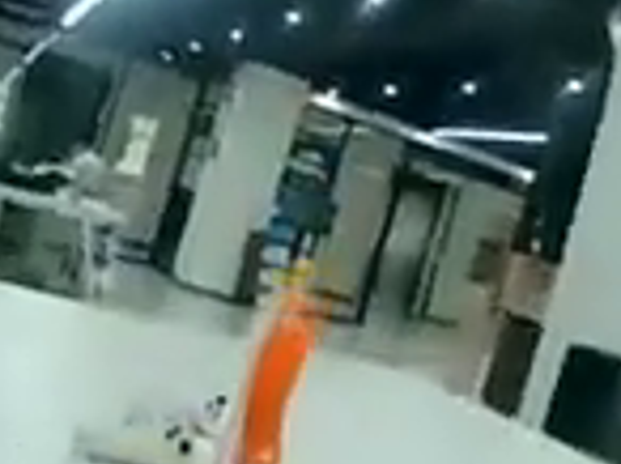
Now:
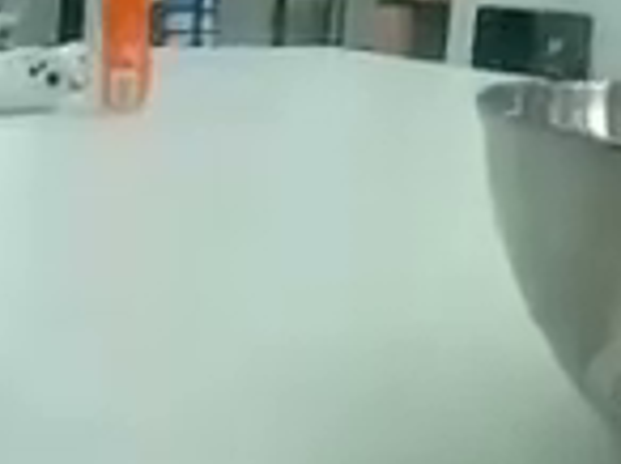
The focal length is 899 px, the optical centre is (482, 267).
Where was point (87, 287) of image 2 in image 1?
out of view
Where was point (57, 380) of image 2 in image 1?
out of view
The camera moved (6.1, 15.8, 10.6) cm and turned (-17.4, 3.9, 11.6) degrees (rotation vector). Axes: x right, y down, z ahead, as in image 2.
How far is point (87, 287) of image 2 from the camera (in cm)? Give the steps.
Same point in image 1: out of view, so can't triangulate
Depth ≈ 33.9 cm
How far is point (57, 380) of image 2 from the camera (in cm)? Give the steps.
Same point in image 1: out of view, so can't triangulate
Depth ≈ 25.6 cm
